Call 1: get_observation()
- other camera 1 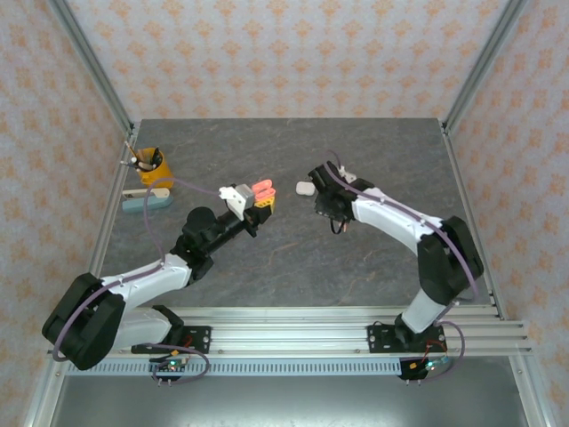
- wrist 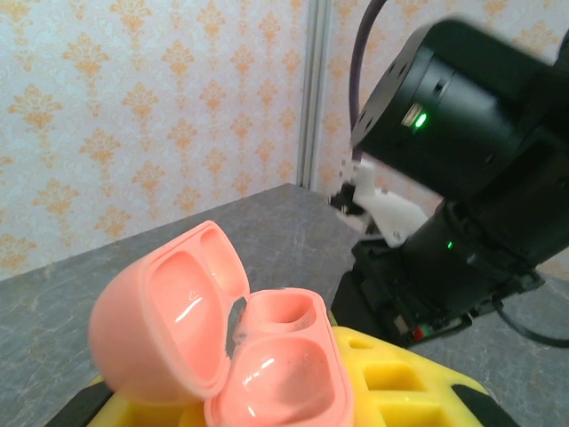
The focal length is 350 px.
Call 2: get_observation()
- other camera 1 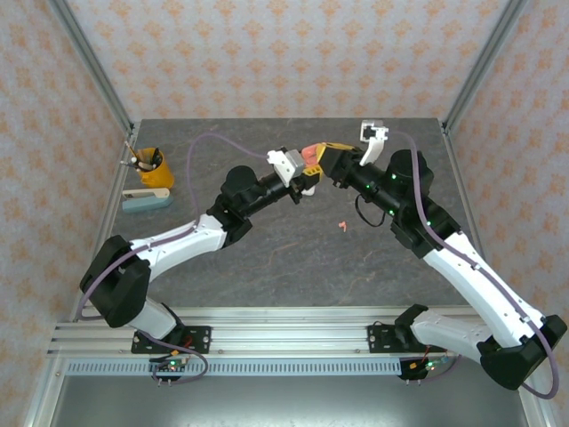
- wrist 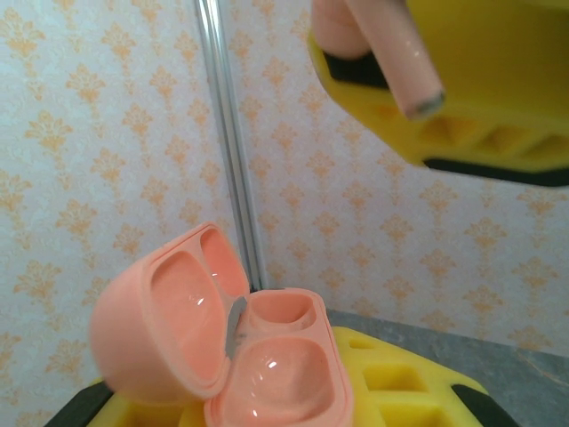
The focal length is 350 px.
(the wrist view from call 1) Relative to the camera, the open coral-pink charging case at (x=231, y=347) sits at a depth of 70 mm.
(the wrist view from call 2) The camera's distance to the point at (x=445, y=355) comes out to 533 mm.
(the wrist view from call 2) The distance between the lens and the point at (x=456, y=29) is 62 mm.
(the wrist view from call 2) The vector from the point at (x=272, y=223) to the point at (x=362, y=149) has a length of 267 mm.
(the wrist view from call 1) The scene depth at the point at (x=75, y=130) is 488 mm.
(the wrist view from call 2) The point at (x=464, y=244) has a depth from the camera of 584 mm.
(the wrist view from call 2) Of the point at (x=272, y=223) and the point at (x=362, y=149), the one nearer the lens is the point at (x=362, y=149).
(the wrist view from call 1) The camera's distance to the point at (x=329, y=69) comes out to 792 mm.
